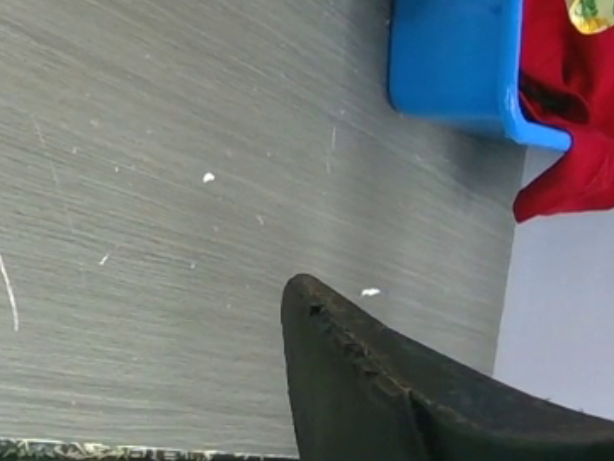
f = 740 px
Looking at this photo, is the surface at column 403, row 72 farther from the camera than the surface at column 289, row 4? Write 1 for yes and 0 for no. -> 1
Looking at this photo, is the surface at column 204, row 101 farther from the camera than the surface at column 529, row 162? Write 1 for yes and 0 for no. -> 0
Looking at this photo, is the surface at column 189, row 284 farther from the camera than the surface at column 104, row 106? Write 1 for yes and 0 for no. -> 1
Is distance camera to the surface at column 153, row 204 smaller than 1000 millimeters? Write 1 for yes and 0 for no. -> 1
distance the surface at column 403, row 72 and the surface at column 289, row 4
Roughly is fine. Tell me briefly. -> Around 144 millimeters, point to point.
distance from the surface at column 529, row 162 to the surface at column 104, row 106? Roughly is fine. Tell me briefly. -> Roughly 631 millimeters in a straight line.
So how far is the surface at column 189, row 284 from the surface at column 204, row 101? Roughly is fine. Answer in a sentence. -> My estimate is 129 millimeters.
